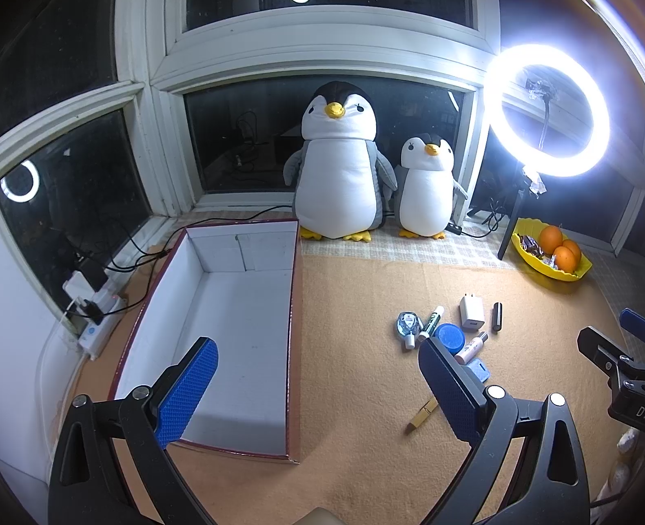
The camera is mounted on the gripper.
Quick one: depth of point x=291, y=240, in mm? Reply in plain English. From the lens, point x=291, y=240 is about 390 mm away.
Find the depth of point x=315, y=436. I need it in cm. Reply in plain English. Measured from the camera, point x=315, y=436 is 23.0 cm away.
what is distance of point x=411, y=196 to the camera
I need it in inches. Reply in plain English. The depth of point x=411, y=196 is 17.7 in.
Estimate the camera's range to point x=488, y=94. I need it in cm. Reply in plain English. Point x=488, y=94 appears at a camera distance of 29.5 cm.
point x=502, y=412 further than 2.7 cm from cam yes
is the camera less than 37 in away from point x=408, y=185 yes
